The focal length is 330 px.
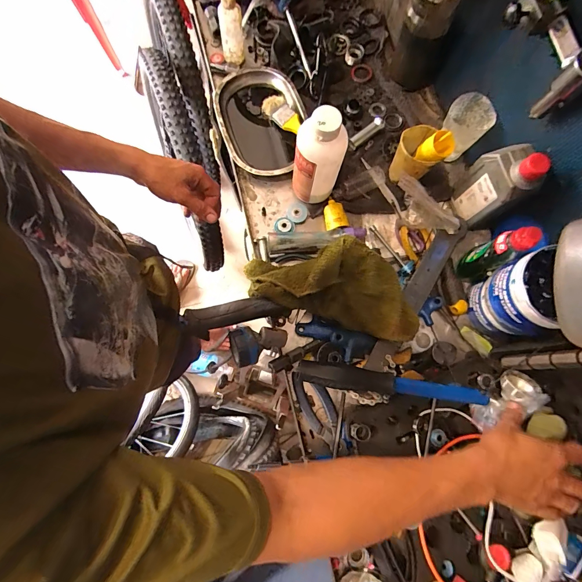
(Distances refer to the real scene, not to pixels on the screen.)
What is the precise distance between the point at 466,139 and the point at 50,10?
71.83 inches

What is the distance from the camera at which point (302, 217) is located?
59.4cm

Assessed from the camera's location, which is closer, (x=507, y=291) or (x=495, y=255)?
(x=507, y=291)

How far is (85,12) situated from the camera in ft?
4.415

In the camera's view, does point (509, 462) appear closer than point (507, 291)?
Yes

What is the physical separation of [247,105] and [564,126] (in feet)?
3.014

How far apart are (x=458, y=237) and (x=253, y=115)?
87.2 centimetres

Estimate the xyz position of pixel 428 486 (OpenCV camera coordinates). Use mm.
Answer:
(141, 201, 343)

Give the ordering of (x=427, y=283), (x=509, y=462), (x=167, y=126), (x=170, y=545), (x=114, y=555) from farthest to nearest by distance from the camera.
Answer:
(x=167, y=126) → (x=427, y=283) → (x=509, y=462) → (x=170, y=545) → (x=114, y=555)

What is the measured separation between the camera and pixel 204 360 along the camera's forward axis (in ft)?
4.195

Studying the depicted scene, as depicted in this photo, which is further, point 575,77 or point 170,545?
point 575,77

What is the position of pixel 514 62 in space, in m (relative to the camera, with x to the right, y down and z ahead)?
(0.317, -0.325, 0.474)

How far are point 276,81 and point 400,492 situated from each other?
0.680 metres

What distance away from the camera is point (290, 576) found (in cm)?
74.2

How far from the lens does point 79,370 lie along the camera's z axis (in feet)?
0.825

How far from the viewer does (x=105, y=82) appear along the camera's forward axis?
5.182 feet

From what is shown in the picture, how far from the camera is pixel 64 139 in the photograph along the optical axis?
0.413m

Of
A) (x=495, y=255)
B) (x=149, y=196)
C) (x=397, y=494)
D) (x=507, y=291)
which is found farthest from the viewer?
(x=149, y=196)

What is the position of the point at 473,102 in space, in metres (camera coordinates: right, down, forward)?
(0.303, -0.312, 0.554)

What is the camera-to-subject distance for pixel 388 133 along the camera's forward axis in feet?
2.067

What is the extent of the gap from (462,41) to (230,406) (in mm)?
1196

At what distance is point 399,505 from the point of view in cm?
32.9

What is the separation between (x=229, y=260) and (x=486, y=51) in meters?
1.125
